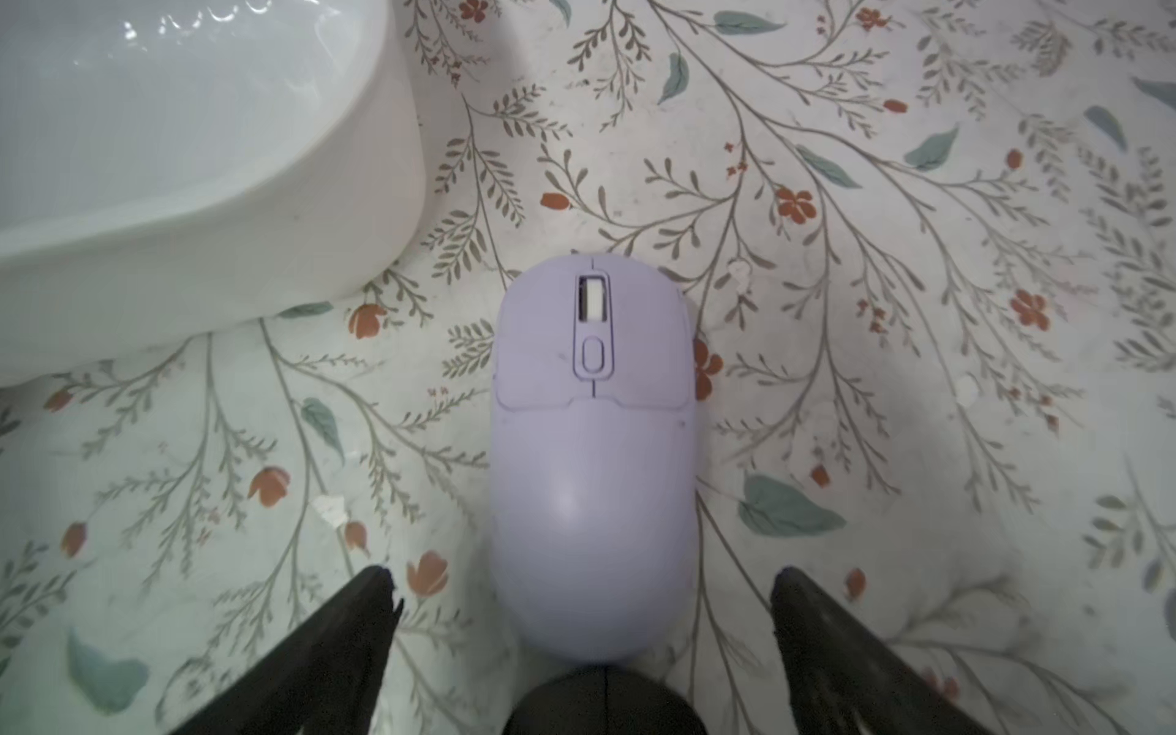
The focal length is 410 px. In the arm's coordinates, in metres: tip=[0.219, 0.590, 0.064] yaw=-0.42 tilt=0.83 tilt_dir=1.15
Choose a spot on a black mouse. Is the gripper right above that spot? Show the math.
Black mouse: pixel (604, 701)
Where the gripper would land: (585, 593)
Gap right in the picture ≈ 0.005 m
Gap up in the picture ≈ -0.024 m
Picture right, in the arm's axes = (cos(yaw), sin(yaw)) = (cos(-0.42), sin(-0.42)) = (0.913, -0.408)
Picture up, in the arm's axes = (-sin(yaw), cos(yaw)) = (0.408, 0.913)
Move = gap right * picture right + gap up * picture up = 0.005 * (0.913, -0.408) + (-0.024) * (0.408, 0.913) = (-0.005, -0.024) m
New position = tip + move = (0.219, 0.590) + (-0.005, -0.024) = (0.214, 0.566) m
Length of the move = sqrt((-0.005)^2 + (-0.024)^2) = 0.025 m
Lined up (within 0.02 m)? 0.025 >= 0.02, so no
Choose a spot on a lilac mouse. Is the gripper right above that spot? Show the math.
Lilac mouse: pixel (595, 490)
Where the gripper would land: (585, 593)
Gap right in the picture ≈ 0.002 m
Gap up in the picture ≈ 0.022 m
Picture right, in the arm's axes = (cos(yaw), sin(yaw)) = (cos(-0.42), sin(-0.42)) = (0.913, -0.408)
Picture up, in the arm's axes = (-sin(yaw), cos(yaw)) = (0.408, 0.913)
Move = gap right * picture right + gap up * picture up = 0.002 * (0.913, -0.408) + 0.022 * (0.408, 0.913) = (0.011, 0.019) m
New position = tip + move = (0.219, 0.590) + (0.011, 0.019) = (0.230, 0.609) m
Length of the move = sqrt(0.011^2 + 0.019^2) = 0.022 m
Lined up (within 0.02 m)? 0.022 >= 0.02, so no
